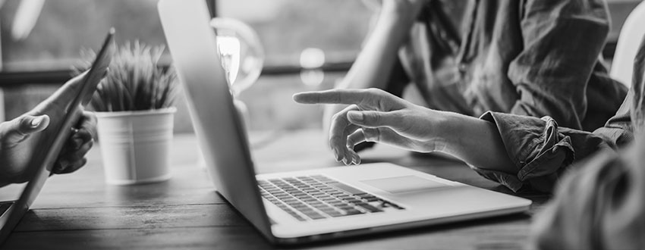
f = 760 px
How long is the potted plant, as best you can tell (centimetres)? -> It comes to about 17.5 cm.
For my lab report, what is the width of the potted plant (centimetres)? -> Looks like 9.9 cm.
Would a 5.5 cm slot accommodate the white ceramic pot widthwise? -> no
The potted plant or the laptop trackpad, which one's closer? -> The closer one is the laptop trackpad.
